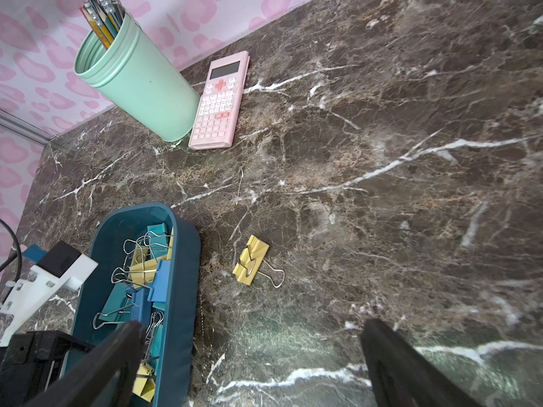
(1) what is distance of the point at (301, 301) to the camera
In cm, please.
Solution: 24.9 centimetres.
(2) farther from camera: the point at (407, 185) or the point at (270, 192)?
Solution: The point at (270, 192).
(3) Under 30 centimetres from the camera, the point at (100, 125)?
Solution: Nope.
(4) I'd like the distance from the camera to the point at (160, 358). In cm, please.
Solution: 21.4 centimetres.
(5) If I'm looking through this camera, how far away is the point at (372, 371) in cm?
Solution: 9.3 centimetres.
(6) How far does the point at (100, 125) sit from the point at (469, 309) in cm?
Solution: 72.6 centimetres.
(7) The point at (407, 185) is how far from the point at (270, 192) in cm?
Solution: 15.0 centimetres.
